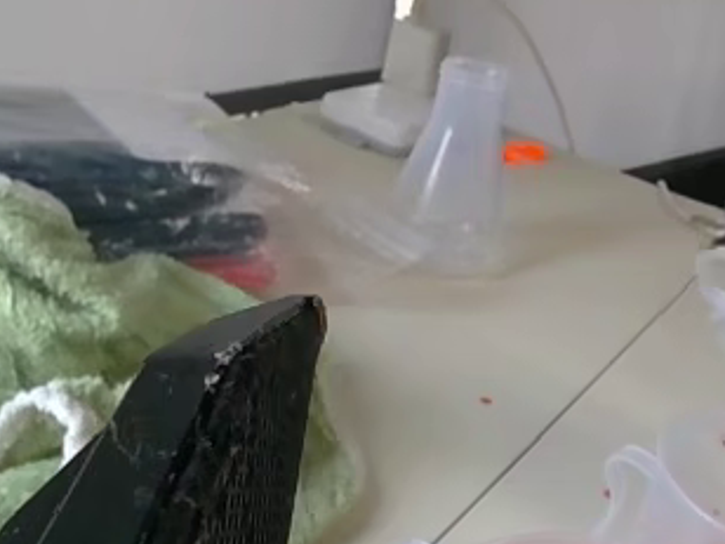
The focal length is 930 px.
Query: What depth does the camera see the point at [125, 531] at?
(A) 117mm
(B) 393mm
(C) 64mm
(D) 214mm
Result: C
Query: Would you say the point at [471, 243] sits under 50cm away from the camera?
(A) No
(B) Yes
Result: A
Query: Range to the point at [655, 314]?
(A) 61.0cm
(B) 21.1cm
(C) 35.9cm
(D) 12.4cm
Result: A
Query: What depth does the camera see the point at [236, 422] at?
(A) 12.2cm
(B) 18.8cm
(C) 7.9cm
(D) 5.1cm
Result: C
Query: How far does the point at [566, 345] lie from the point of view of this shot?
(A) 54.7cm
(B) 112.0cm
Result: A
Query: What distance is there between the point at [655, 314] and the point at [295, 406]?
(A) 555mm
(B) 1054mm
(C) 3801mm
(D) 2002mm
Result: A
